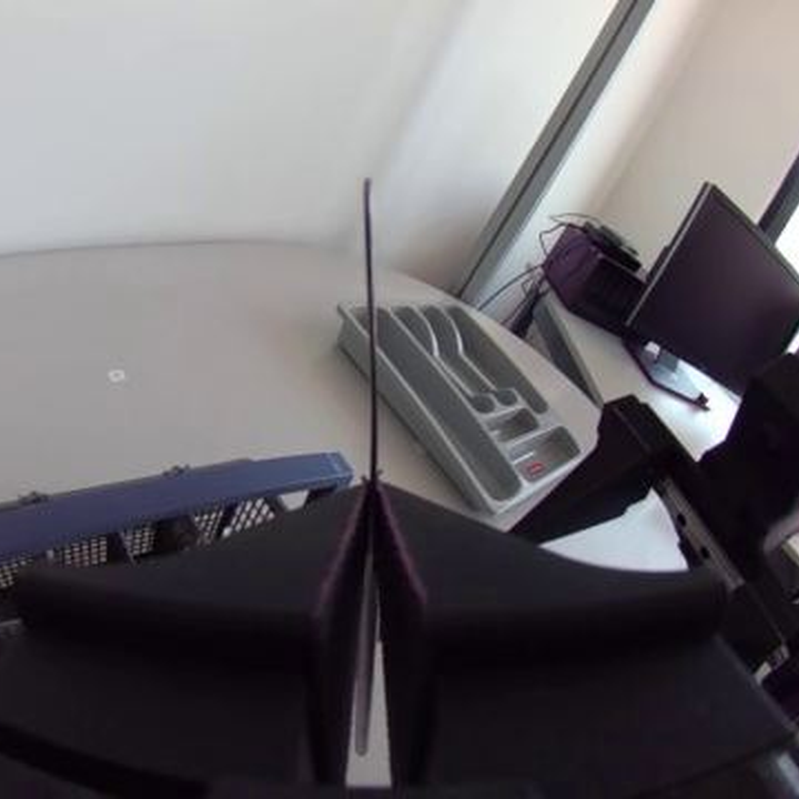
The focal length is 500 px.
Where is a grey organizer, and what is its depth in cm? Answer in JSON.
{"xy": [482, 420], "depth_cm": 65.9}
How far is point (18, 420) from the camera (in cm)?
39.8
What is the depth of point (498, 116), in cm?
111.7
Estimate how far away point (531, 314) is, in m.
1.552
